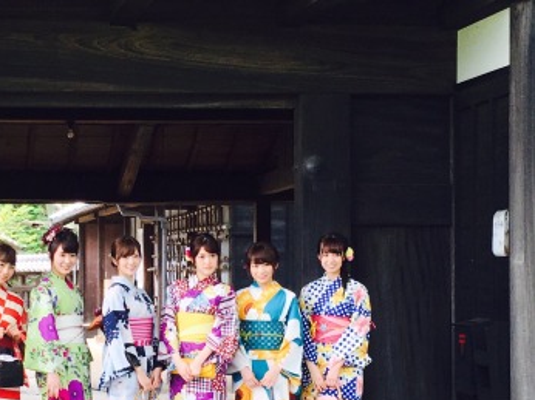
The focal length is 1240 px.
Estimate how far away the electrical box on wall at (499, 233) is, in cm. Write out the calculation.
Edge pixels: (500, 210), (500, 257)
Physical span ~ 29.3 cm
Apparent span = 257 - 210 = 47 px
Distance from the camera = focal length * physical span / apparent span = 1240 * 29.3 / 47 = 773.0 cm
